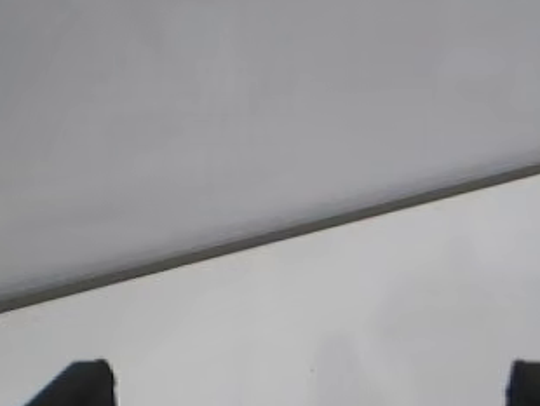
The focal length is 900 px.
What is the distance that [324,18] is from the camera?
0.881 ft

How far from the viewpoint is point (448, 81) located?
1.048 feet

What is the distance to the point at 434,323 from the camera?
1.040ft

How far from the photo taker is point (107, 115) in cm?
27.5

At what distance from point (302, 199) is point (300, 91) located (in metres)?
0.060

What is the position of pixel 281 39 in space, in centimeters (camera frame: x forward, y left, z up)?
(27.0, -0.3, 4.9)

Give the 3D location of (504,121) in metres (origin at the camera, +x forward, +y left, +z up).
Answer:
(0.355, -0.093, 0.033)

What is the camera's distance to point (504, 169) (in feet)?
1.243

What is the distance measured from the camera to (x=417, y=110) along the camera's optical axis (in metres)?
0.329

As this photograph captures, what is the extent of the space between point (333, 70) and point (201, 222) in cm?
7.9

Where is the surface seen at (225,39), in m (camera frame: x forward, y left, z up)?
(0.262, 0.013, 0.047)

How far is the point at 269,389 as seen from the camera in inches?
11.63

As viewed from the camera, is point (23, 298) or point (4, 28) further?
point (23, 298)

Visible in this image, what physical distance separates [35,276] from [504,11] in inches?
7.19

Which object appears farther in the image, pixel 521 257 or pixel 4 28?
pixel 521 257

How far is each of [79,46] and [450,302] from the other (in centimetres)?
15.9

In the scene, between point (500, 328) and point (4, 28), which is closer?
point (4, 28)

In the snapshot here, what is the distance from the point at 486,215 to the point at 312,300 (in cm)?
8.1

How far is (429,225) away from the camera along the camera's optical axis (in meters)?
0.337

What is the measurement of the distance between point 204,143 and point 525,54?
4.72 inches

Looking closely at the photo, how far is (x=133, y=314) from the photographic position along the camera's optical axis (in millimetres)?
301
